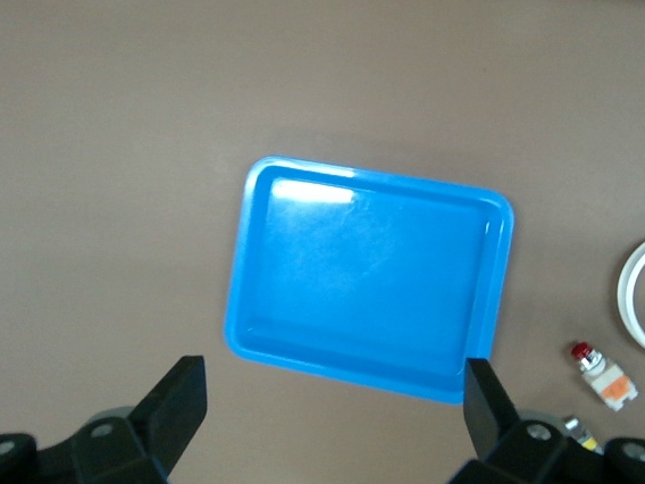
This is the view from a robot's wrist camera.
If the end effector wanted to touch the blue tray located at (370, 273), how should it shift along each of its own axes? right by 2.0 centimetres, down by 4.7 centimetres, forward by 40.2 centimetres
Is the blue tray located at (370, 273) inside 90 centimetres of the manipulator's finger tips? yep
